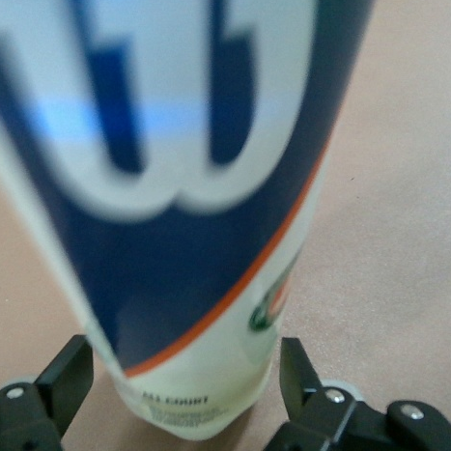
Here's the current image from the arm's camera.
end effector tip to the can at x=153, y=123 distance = 12.0 centimeters.
